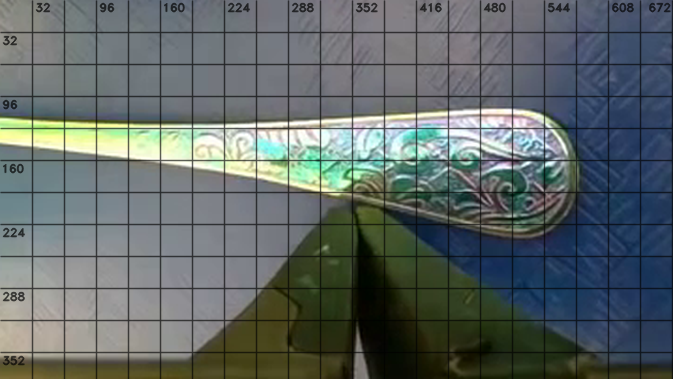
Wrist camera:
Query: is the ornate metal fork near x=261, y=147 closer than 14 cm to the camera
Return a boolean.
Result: True
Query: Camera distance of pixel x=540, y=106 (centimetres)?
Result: About 9.2 cm
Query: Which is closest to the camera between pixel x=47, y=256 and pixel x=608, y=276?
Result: Pixel x=608, y=276
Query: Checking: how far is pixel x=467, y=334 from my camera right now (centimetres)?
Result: About 6.5 cm
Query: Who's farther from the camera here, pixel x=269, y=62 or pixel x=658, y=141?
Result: Pixel x=269, y=62
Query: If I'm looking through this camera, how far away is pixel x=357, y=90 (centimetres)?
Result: About 10.6 cm
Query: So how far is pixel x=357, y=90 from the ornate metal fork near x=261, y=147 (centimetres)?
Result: About 2.0 cm
